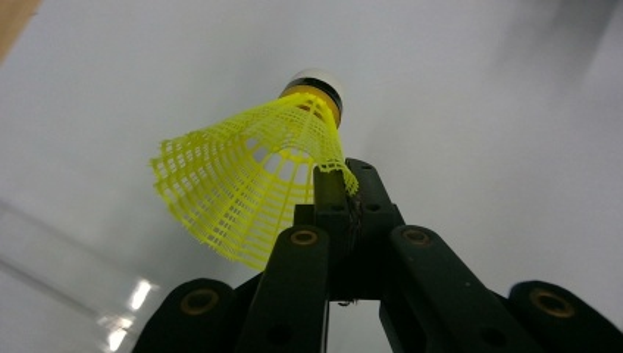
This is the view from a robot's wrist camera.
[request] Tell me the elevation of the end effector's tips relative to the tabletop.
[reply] The tool tip's height over the tabletop is 12.1 cm.
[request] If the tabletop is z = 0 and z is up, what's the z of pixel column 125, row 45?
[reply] Measured up from the tabletop, pixel column 125, row 45 is at 0.0 cm.
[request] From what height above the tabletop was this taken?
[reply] The lens's height over the tabletop is 23.3 cm.
